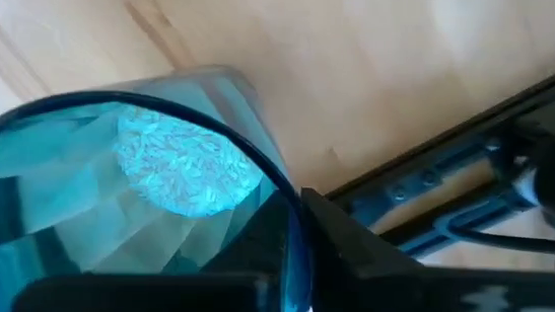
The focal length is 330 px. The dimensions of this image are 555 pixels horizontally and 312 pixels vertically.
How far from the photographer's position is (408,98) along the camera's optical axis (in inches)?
8.74

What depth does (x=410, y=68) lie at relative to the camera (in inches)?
8.42

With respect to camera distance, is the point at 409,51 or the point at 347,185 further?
the point at 347,185

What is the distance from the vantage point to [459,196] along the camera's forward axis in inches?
9.46

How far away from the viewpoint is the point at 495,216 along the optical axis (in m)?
0.23

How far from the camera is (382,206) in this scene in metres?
0.23

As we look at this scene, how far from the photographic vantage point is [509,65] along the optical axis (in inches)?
8.38

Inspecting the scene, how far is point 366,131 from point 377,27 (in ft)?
0.22

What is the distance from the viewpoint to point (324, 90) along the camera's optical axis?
0.22 metres

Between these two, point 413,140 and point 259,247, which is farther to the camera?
point 413,140

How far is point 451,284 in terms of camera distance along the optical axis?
0.04 metres

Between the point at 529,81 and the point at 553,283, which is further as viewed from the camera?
the point at 529,81

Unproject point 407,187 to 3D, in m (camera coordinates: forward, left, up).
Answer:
(0.222, -0.085, -0.021)

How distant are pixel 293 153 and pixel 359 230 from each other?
166 millimetres

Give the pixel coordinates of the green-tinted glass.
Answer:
(131,201)

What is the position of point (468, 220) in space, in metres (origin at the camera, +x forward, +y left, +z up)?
(0.234, -0.132, -0.044)

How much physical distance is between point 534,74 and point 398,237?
0.14 metres

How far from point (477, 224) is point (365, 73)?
13.2 cm
